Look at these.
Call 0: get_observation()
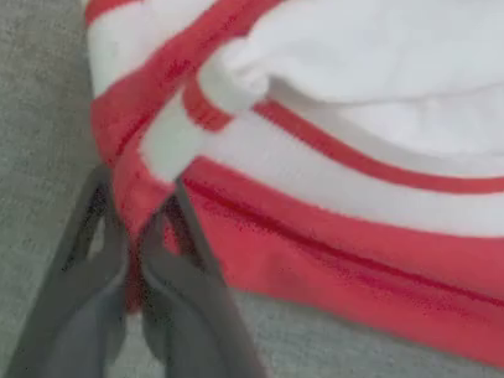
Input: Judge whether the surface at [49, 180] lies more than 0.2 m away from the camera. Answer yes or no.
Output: no
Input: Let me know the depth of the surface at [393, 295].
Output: 0.175 m
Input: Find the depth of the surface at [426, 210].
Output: 0.172 m
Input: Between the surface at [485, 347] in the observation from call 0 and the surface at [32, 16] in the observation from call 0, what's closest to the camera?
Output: the surface at [32, 16] in the observation from call 0
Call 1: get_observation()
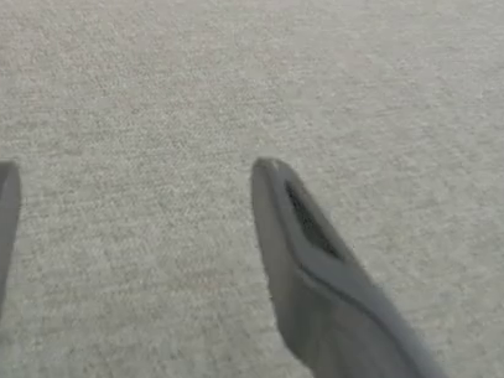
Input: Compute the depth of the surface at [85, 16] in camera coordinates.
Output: 0.188 m
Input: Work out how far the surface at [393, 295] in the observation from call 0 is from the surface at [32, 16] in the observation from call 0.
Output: 0.120 m
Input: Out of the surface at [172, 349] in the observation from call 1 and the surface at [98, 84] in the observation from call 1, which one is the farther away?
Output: the surface at [98, 84] in the observation from call 1
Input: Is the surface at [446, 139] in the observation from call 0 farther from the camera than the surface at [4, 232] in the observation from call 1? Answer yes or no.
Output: yes
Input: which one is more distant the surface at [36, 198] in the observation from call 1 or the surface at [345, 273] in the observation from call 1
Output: the surface at [36, 198] in the observation from call 1
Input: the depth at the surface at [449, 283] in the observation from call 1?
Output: 0.140 m
